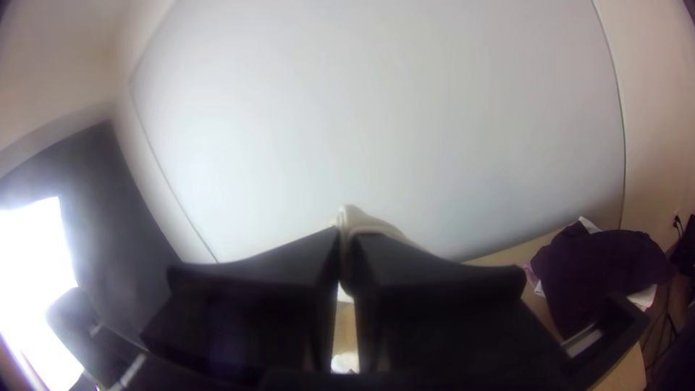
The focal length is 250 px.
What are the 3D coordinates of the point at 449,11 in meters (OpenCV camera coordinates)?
(0.237, -0.360, 0.463)

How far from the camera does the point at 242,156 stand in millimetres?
821

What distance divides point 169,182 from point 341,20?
118.6cm

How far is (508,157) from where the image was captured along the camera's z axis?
1.793 ft

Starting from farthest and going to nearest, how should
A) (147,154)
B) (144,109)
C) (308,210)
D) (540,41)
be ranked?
(147,154) → (144,109) → (308,210) → (540,41)

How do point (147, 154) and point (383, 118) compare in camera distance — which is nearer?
point (383, 118)

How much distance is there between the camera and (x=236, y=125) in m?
0.781

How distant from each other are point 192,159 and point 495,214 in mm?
1164

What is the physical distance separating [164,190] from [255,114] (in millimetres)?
925

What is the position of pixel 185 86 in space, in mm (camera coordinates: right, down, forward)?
(-647, -318, 801)

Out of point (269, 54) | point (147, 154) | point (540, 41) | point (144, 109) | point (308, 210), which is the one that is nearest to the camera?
point (540, 41)

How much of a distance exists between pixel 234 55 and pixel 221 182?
0.509 m

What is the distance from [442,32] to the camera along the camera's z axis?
491mm

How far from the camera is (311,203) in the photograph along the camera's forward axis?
0.795 meters

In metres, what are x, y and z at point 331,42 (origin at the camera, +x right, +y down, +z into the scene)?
(-0.043, -0.317, 0.580)

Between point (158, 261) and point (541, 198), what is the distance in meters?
2.136

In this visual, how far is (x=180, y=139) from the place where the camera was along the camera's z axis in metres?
0.924

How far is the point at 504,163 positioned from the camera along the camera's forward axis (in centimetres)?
55.4

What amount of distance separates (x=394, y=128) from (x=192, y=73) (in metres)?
0.774

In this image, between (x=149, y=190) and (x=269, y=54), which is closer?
(x=269, y=54)

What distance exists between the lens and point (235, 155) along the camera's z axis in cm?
83.1

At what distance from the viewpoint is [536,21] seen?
1.290 ft

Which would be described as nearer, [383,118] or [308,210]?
[383,118]
